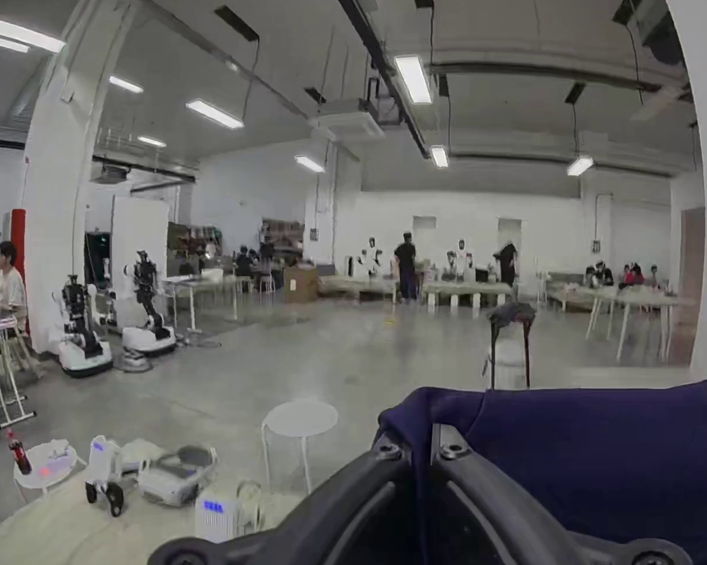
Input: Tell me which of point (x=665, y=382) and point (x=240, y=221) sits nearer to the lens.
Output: Of point (x=665, y=382) and point (x=240, y=221), the shallower in depth is point (x=665, y=382).
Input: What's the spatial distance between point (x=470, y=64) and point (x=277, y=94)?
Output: The actual distance between point (x=470, y=64) and point (x=277, y=94) is close to 387 cm.
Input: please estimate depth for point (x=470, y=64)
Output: Point (x=470, y=64) has a depth from the camera of 357 cm.
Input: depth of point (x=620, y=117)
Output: Point (x=620, y=117) has a depth from the camera of 610 cm.
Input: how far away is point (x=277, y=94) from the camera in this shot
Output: The distance from the camera to point (x=277, y=94) is 584 cm.
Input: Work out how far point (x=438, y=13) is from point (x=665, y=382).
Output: Straight-line distance, point (x=438, y=13) to point (x=665, y=382): 627 cm.
